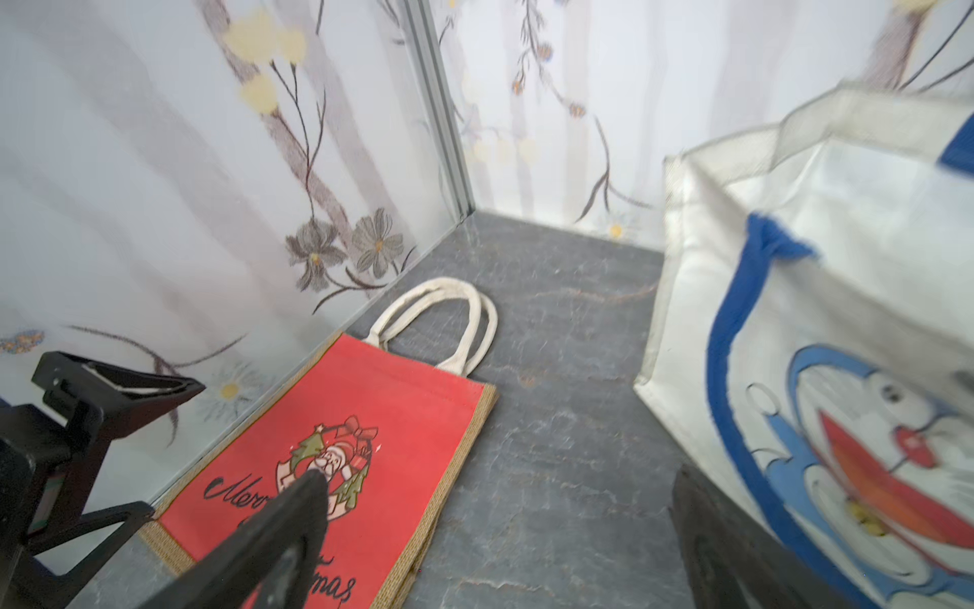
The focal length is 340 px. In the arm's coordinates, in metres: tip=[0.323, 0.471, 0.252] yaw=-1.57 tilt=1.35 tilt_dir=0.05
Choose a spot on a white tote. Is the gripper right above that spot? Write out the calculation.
White tote: at (691, 327)
Going straight down, the gripper lands: below the picture
Error right in the picture ≈ 0.130 m
Error up in the picture ≈ 0.155 m
Picture right, in the arm's axes = (cos(yaw), sin(yaw)) = (cos(-1.57), sin(-1.57)) = (0.001, -1.000)
Picture up, in the arm's axes = (-sin(yaw), cos(yaw)) = (1.000, 0.001)
Move = error right × picture right + error up × picture up = 0.130 × (0.001, -1.000) + 0.155 × (1.000, 0.001) = (0.155, -0.130) m
Target = tip + move = (0.323, 0.471) + (0.155, -0.130) = (0.478, 0.341) m
Distance to move = √(0.155² + (-0.130)²) = 0.202 m
Lined up (within 0.02 m)? 0.202 ≥ 0.02, so no
